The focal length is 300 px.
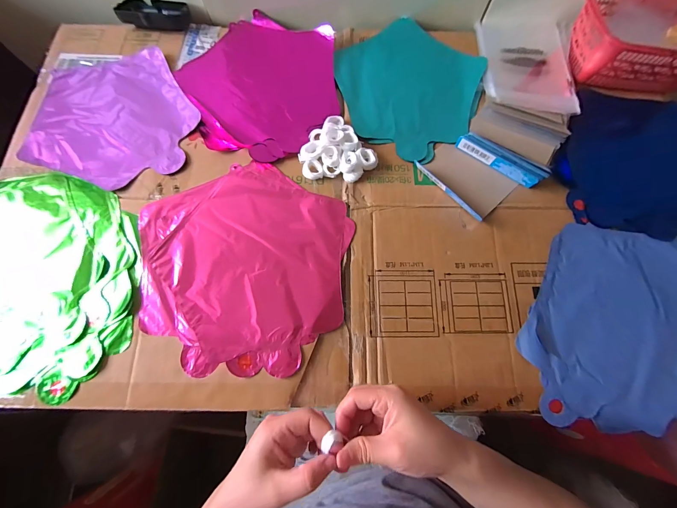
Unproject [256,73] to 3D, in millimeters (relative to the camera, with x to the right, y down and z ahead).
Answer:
(-129, -286, 467)

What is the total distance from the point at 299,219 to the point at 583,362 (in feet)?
1.264

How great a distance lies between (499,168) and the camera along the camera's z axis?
1.316ft

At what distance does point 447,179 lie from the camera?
0.411 metres

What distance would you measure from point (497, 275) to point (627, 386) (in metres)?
0.191

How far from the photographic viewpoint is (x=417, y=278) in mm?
369

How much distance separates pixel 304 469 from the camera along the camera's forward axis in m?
0.235

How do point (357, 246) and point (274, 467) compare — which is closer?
point (274, 467)

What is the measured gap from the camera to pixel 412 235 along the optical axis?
385 mm

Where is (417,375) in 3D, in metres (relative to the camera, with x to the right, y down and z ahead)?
(0.092, 0.141, 0.343)

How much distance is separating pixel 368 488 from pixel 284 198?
39.9cm

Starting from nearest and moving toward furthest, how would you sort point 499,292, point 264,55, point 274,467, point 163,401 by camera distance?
point 274,467
point 163,401
point 499,292
point 264,55

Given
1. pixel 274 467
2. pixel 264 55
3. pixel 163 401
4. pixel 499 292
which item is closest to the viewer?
pixel 274 467

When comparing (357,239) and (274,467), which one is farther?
(357,239)

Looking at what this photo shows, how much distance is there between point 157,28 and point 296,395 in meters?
0.615

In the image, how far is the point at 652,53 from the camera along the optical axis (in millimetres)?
400

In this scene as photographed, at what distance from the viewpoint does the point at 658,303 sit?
1.231ft

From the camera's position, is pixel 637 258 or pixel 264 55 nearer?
pixel 637 258

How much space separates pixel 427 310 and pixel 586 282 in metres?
0.209

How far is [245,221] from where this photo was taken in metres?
0.381

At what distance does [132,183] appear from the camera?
0.401m

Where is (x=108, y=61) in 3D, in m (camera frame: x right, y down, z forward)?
(-0.366, -0.306, 0.469)

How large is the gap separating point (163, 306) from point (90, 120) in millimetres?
318
